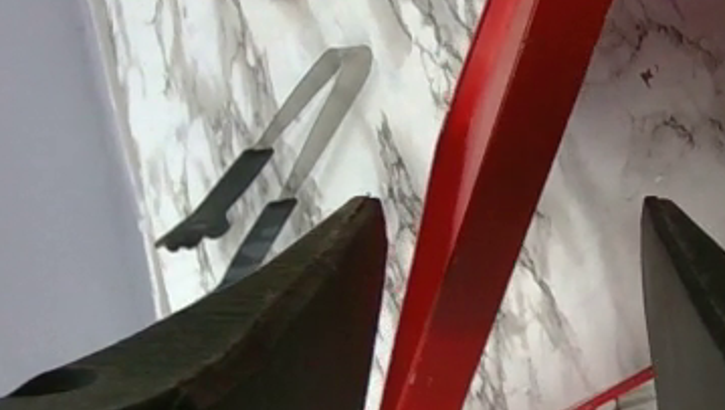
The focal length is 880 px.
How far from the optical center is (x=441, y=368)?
6.37 inches

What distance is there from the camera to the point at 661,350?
0.385 ft

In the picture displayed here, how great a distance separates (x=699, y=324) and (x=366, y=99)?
0.38m

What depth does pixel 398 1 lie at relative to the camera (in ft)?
1.39

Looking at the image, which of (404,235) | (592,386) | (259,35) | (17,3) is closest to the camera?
(592,386)

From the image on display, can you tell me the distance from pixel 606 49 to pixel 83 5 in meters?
0.56

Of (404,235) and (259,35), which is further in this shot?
(259,35)

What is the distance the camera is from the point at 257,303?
0.339 feet

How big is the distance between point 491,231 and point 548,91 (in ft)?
0.09

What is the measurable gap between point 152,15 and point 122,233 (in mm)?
187

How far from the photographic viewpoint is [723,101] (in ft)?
0.93

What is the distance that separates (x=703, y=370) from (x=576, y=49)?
0.186ft

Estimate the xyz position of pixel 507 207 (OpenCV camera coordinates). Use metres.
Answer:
(0.024, 0.000, 0.142)

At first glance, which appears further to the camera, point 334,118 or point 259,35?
point 259,35

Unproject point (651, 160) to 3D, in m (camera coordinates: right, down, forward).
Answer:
(0.107, -0.016, 0.314)

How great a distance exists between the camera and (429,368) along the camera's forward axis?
16.2 cm

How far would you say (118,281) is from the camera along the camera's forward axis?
29.44 inches

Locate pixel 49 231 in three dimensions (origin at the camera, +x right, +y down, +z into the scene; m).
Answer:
(-0.229, 0.017, 0.730)

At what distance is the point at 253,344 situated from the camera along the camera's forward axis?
0.301 ft

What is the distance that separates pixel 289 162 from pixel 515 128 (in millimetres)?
406

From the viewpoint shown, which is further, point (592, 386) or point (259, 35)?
point (259, 35)

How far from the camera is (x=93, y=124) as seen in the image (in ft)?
2.51

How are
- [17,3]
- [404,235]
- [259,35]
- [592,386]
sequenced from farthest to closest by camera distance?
[17,3]
[259,35]
[404,235]
[592,386]
